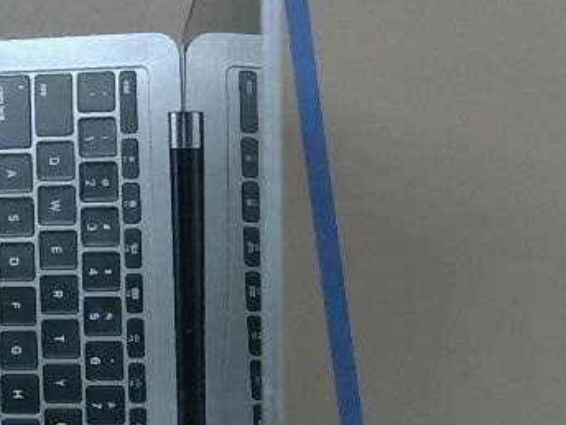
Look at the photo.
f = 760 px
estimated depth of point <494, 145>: 34.7 centimeters
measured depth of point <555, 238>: 34.9 centimeters
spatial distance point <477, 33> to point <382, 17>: 4.2 centimeters
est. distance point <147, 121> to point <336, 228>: 9.6 centimeters
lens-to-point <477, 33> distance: 34.5 centimeters
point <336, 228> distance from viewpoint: 34.4 centimeters
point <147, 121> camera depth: 32.8 centimeters
